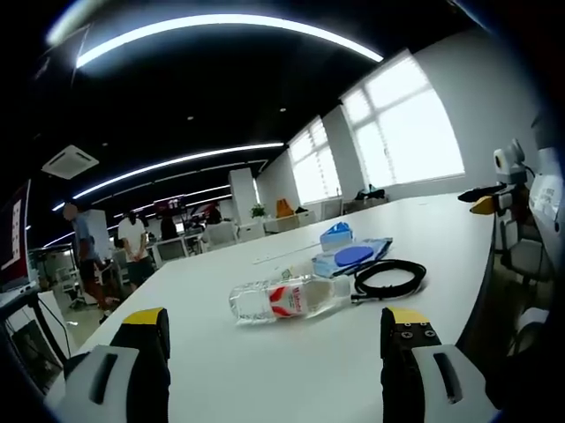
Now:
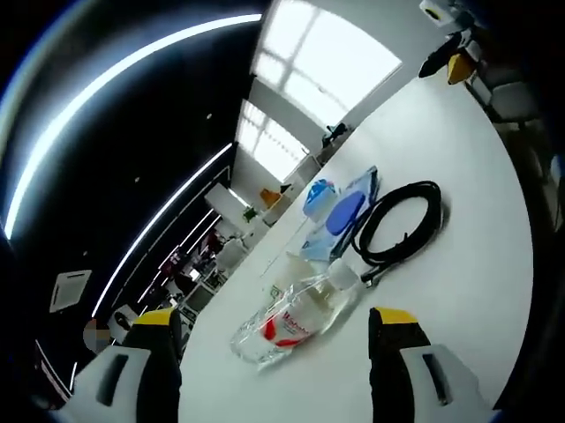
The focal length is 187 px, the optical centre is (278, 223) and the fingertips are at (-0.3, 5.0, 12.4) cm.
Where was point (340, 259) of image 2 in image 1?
[347, 276]
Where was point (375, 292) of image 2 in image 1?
[355, 308]
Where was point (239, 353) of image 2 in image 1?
[232, 303]
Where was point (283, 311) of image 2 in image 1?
[295, 286]
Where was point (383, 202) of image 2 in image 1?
[385, 263]
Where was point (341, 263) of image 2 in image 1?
[345, 279]
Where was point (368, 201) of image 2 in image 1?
[375, 257]
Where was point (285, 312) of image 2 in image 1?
[296, 287]
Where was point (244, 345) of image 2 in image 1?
[243, 298]
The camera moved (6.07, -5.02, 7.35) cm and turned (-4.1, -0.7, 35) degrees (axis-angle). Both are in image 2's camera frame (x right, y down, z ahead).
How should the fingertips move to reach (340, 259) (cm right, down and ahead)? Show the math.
Match in image 1: (347, 276)
Lens distortion: small
With the camera's turn undone = (347, 276) rotated by (4.1, 0.7, -35) degrees = (363, 214)
Disparity in y = 214 − 259 = -45 px
Pixels from centre = 214 − 223 = -9 px
Depth = (focal length × move down − pixels from centre × move ahead) / disparity = (187 × (-5.02) − (-9) × 7.35) / (-45) = (-938.74 − (-66.15)) / (-45) = -872.59 / (-45) = 19.4 cm
Right of the camera ≈ 6.8 cm
Down from the camera ≈ 3.9 cm
Offset = (right, down, depth) − fingertips = (6.8, 3.9, 19.4) − (-0.3, 5.0, 12.4) = (7.1, -1.1, 7.0) cm
Would the fingertips close on that exact spot? no
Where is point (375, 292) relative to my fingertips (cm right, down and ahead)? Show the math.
Match in image 1: (355, 308)
Lens distortion: too large to triangulate
Depth ≈ 16.1 cm
Right of the camera ≈ 9.8 cm
Down from the camera ≈ 6.9 cm
Offset = (right, down, depth) − fingertips = (9.8, 6.9, 16.1) − (-0.3, 5.0, 12.4) = (10.1, 1.9, 3.7) cm
Would the fingertips close on that exact spot? no
